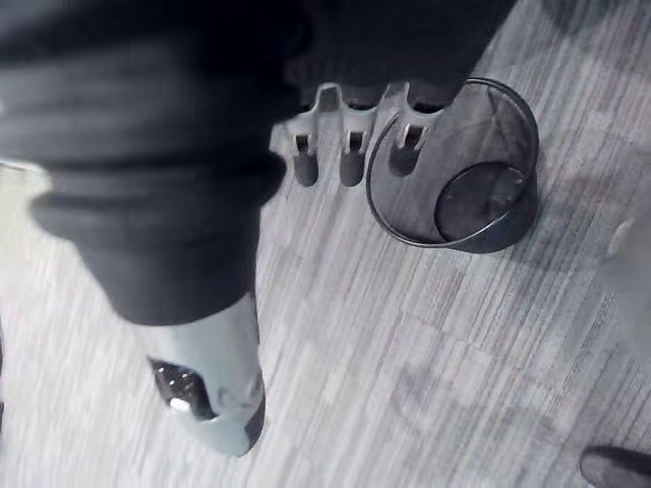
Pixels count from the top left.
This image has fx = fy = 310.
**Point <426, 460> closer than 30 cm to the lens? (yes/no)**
no

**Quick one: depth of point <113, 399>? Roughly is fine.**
approx. 145 cm

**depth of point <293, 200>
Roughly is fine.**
approx. 89 cm

